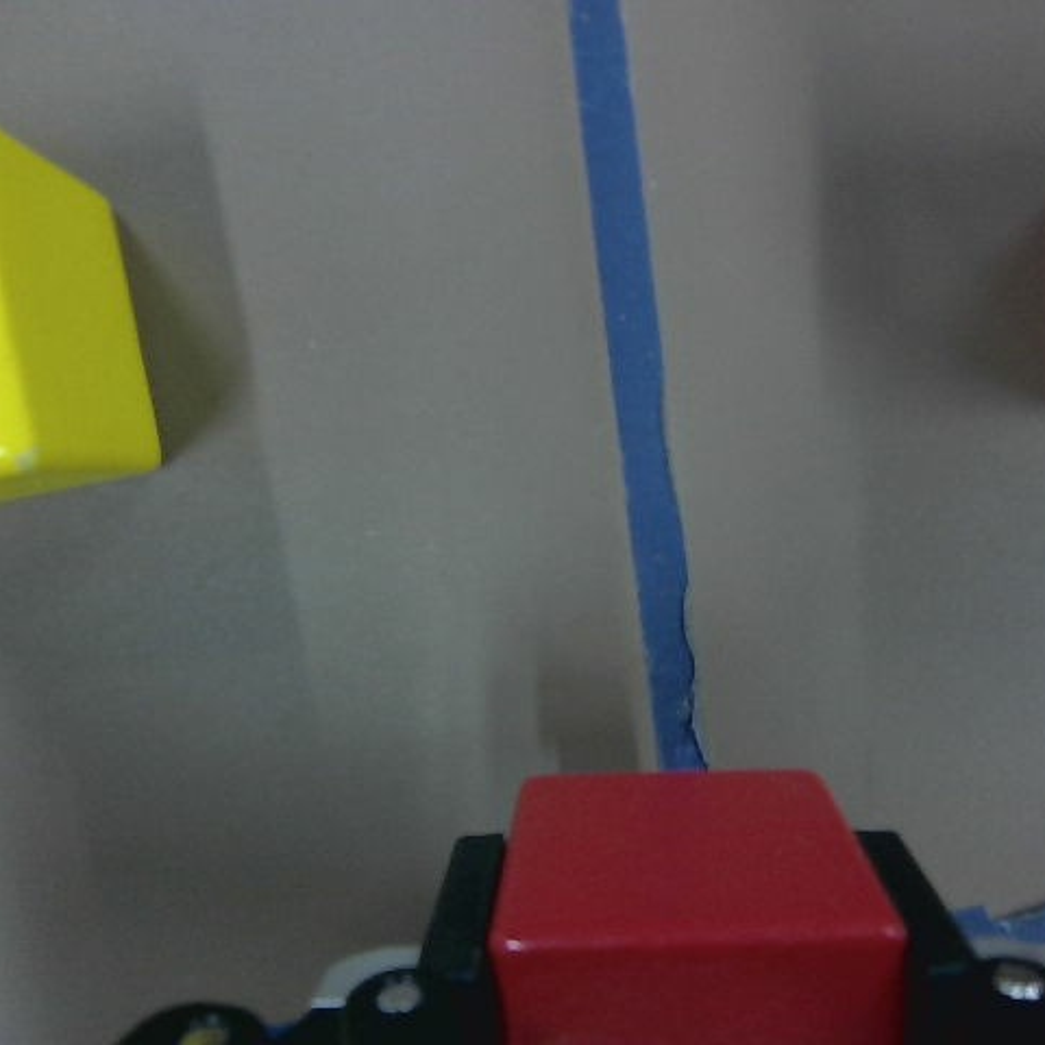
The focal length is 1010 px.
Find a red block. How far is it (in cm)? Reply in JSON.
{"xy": [693, 908], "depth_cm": 12.9}
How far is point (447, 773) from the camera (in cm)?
17.9
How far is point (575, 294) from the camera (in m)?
0.175
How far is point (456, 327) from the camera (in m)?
0.174
